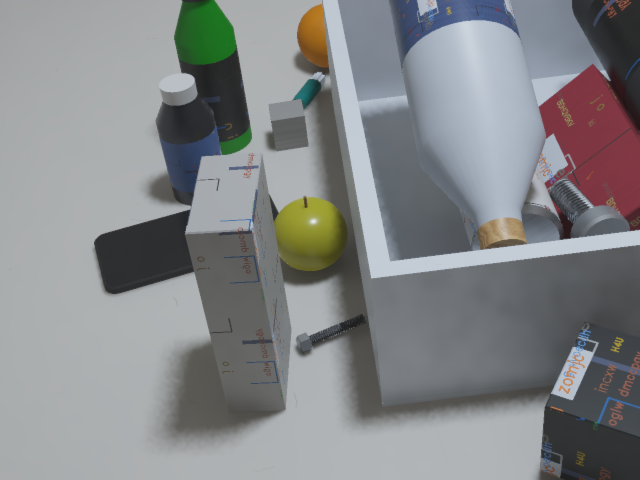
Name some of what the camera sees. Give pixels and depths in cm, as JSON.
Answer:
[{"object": "bottle", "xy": [472, 108], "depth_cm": 63.0}, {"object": "plug", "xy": [310, 89], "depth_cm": 96.5}]

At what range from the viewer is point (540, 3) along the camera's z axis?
2.968ft

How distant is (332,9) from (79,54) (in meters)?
0.370

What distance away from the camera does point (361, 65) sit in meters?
0.932

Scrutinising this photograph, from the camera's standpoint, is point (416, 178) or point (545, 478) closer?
point (545, 478)

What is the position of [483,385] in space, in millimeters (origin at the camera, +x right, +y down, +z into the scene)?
(111, 99, 657)

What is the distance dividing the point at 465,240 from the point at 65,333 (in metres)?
0.325

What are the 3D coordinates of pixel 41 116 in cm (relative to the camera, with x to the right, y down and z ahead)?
(-28.9, -12.8, 100.2)

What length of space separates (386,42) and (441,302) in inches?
15.28

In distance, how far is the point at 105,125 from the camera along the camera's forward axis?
976mm

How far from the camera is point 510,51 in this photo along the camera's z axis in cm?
66.0

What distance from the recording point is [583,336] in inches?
24.00

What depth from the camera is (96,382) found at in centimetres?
70.7

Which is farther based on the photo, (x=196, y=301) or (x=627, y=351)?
(x=196, y=301)

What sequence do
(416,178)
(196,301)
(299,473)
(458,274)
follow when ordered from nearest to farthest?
1. (458,274)
2. (299,473)
3. (196,301)
4. (416,178)

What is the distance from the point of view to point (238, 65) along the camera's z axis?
877 millimetres

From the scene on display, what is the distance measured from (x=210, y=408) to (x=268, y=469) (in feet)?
0.229

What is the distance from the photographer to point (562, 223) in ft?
2.364
